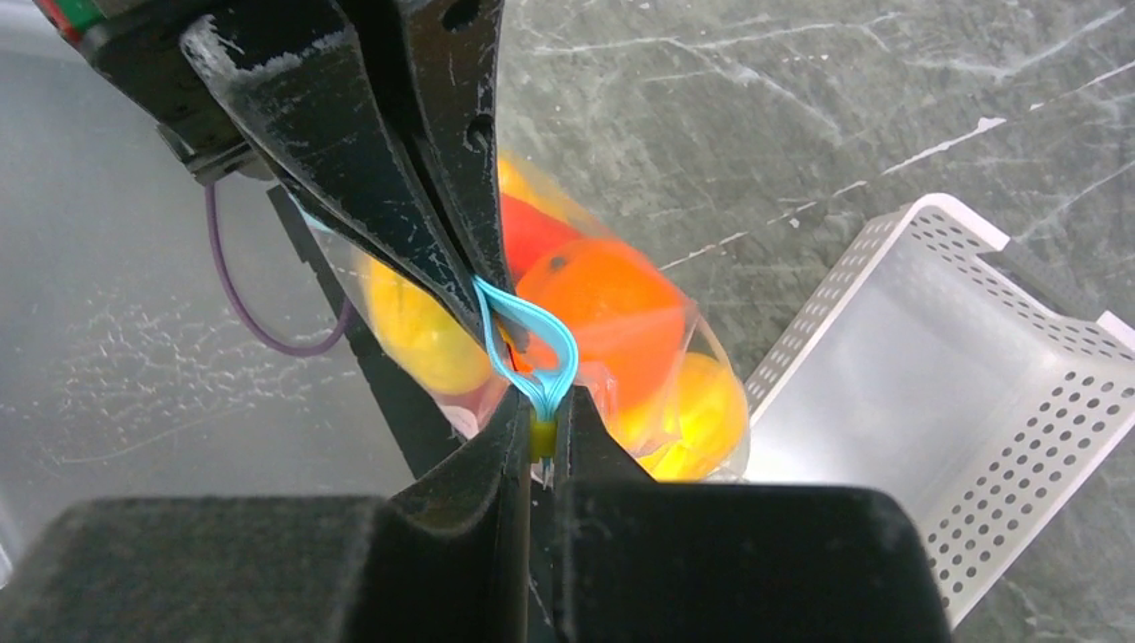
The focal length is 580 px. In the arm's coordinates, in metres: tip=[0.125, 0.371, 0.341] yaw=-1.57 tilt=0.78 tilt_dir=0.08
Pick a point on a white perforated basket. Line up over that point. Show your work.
White perforated basket: pixel (944, 395)
Going straight down, the gripper lands at: (604, 303)
Gap right in the image ~ 0.277 m
Gap up in the image ~ -0.073 m
Image right, in the arm's axes = (cos(yaw), sin(yaw)) = (cos(-1.57), sin(-1.57)) = (0.001, -1.000)
Image up, in the arm's axes = (-sin(yaw), cos(yaw)) = (1.000, 0.001)
Move = gap right * image right + gap up * image up = 0.277 * (0.001, -1.000) + (-0.073) * (1.000, 0.001) = (-0.073, -0.277) m
Goal = tip + move = (0.125, 0.371) + (-0.073, -0.277) = (0.052, 0.094) m
Distance to move = sqrt((-0.073)**2 + (-0.277)**2) = 0.286 m
Lined up before the move (within 0.02 m)? 0.286 >= 0.02, so no
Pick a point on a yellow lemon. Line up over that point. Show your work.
Yellow lemon: pixel (431, 327)
Going straight down, the gripper lands at: (604, 303)
Gap right in the image ~ -0.055 m
Gap up in the image ~ 0.008 m (measured in the arm's xy plane; from this camera angle, the point appears below the landing spot)
Image right, in the arm's axes = (cos(yaw), sin(yaw)) = (cos(-1.57), sin(-1.57)) = (0.001, -1.000)
Image up, in the arm's axes = (-sin(yaw), cos(yaw)) = (1.000, 0.001)
Move = gap right * image right + gap up * image up = -0.055 * (0.001, -1.000) + 0.008 * (1.000, 0.001) = (0.008, 0.055) m
Goal = tip + move = (0.125, 0.371) + (0.008, 0.055) = (0.133, 0.426) m
Distance to move = sqrt(0.008**2 + 0.055**2) = 0.056 m
Lined up before the move (within 0.02 m)? 0.056 >= 0.02, so no
